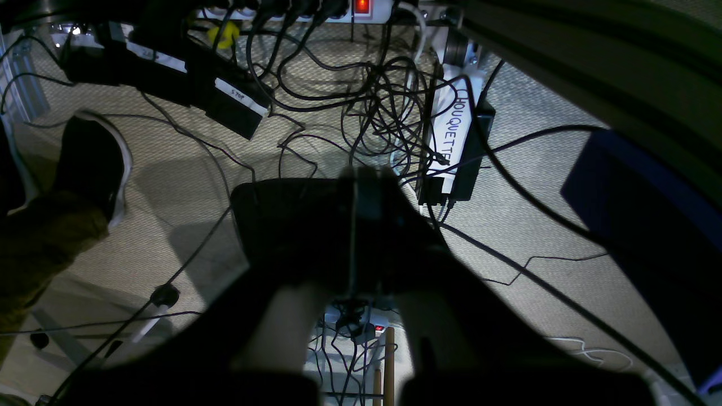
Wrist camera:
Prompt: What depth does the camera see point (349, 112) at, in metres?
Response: Point (349, 112) sits about 0.670 m away.

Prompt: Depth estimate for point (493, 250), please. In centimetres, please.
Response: The depth is 90.7 cm.

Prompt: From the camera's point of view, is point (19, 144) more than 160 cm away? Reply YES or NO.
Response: NO

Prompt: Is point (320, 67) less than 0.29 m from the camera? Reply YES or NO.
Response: NO

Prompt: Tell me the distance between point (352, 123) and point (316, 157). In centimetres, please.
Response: Best guess: 12.4 cm.

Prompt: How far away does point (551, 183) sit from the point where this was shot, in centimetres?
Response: Looks like 78.4 cm.

